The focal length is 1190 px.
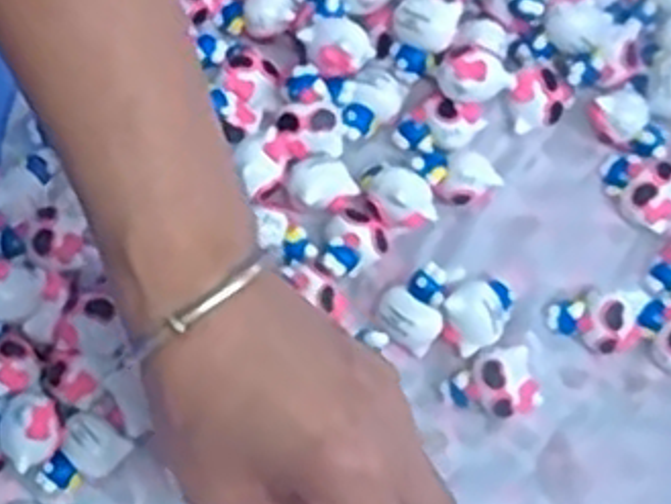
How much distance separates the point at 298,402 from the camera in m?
0.344

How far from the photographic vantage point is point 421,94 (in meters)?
0.496

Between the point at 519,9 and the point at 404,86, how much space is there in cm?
5.3

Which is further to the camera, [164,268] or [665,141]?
[665,141]

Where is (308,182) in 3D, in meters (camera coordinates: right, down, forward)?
(-0.011, -0.027, 0.462)

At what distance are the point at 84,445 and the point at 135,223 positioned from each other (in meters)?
0.118

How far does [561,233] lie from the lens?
0.489 m

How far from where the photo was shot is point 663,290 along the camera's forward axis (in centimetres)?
47.8

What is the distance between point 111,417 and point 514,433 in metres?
0.153

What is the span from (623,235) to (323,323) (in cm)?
17.2

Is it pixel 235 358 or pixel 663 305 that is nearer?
pixel 235 358

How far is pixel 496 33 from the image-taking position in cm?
50.0

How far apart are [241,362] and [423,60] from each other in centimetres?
18.7

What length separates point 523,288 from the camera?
0.477m

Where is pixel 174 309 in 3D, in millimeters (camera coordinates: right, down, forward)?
(-47, 17, 342)

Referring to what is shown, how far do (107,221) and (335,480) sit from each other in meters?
0.100

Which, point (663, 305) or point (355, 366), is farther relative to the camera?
point (663, 305)

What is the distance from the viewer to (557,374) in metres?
0.467

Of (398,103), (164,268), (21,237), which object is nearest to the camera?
(164,268)

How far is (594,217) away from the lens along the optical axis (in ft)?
1.620

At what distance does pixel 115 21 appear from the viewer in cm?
32.1

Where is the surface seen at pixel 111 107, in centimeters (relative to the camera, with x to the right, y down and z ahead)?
(-6.2, -4.0, 32.8)

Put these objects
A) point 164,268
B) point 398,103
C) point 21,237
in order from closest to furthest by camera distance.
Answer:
point 164,268
point 21,237
point 398,103
